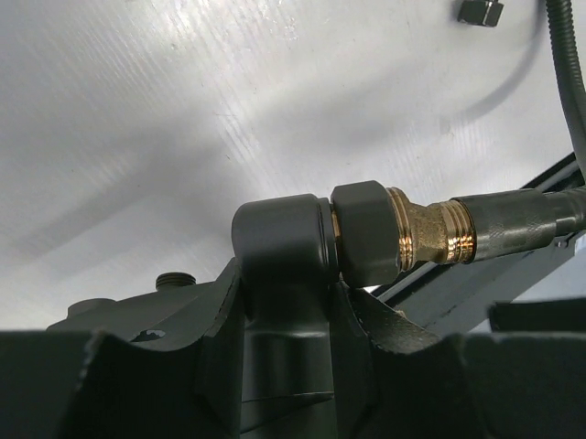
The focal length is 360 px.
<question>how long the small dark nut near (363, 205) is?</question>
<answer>Judging from the image, the small dark nut near (363, 205) is about 1.3 inches long.</answer>
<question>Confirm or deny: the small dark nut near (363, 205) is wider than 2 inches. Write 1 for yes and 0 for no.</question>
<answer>0</answer>
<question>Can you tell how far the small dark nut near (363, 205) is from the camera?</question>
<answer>The picture puts the small dark nut near (363, 205) at a depth of 4.6 inches.</answer>
